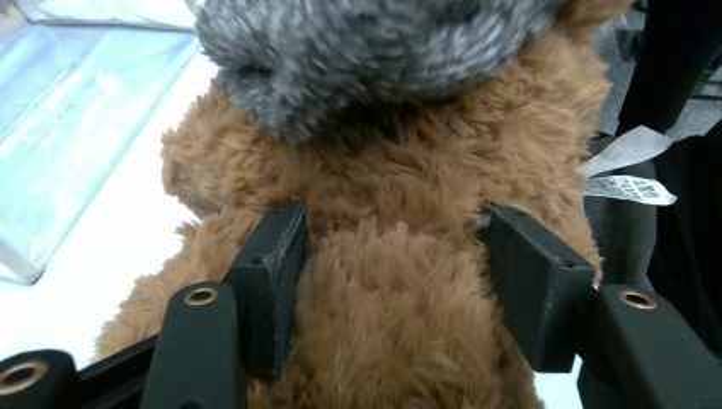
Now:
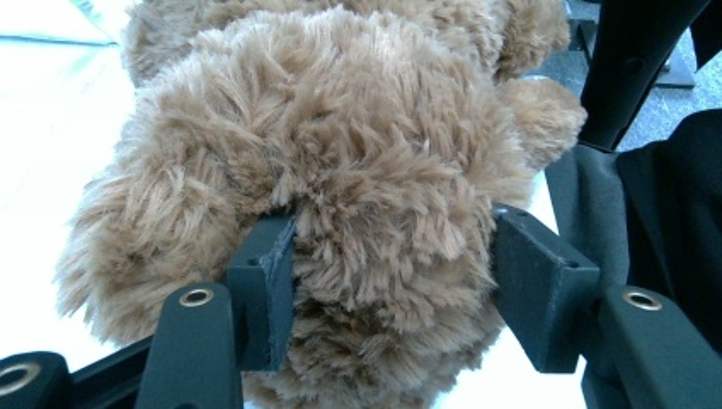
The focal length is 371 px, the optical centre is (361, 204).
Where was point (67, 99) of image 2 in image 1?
[169, 73]
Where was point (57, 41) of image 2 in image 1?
[162, 29]
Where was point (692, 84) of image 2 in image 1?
out of view
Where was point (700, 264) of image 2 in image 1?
out of view
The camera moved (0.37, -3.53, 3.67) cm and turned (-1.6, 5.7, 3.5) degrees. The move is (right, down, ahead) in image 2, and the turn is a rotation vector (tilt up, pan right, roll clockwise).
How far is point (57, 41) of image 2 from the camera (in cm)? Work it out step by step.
Match in image 1: (162, 29)
Lens distortion: small
With the camera's turn undone = (162, 29) rotated by (1.6, -5.7, -3.5) degrees = (97, 19)
Disparity in x = 97 − 57 = 40 px
Pixels from centre = 97 − 361 = -264 px
Depth = (focal length × move right − pixels from centre × move ahead) / disparity = (371 × 0.37 − (-264) × 3.67) / 40 = (137.27 − (-968.88)) / 40 = 1106.15 / 40 = 27.7 cm
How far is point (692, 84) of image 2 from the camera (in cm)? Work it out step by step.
Match in image 1: out of view, so can't triangulate
Depth by eye ≈ 112.5 cm
